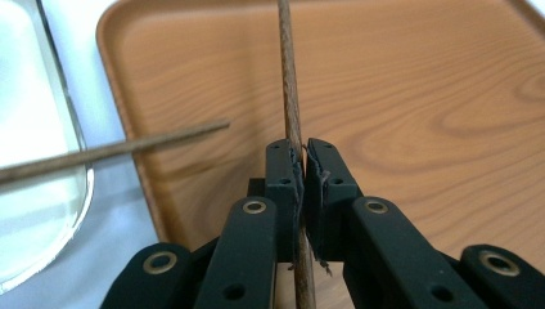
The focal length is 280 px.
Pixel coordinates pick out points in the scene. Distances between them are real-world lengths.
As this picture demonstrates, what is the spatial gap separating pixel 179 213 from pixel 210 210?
0.012 metres

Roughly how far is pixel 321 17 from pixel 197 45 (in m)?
0.092

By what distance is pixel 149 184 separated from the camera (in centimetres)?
10.6

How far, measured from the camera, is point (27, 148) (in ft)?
0.357

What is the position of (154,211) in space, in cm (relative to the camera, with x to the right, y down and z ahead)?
(-4.3, 2.1, 10.2)

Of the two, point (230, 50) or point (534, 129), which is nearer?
point (230, 50)

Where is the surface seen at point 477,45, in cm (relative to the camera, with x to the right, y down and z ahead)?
(17.2, -9.2, 23.2)

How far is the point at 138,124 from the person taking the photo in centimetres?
12.3

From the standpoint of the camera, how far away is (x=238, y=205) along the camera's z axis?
7.3cm

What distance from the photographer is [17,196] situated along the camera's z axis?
0.101 meters

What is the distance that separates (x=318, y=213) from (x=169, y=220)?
0.202 feet

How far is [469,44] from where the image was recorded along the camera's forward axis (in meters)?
0.229

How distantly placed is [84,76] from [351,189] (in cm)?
13.0

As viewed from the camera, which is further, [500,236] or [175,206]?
[500,236]

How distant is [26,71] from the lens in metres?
0.121

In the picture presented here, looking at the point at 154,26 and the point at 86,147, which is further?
the point at 154,26

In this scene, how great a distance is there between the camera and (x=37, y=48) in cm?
12.7

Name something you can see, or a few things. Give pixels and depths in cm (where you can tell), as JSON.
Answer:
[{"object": "small metal tray", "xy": [39, 193], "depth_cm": 10.3}, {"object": "thin brown chopstick", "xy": [287, 97]}]
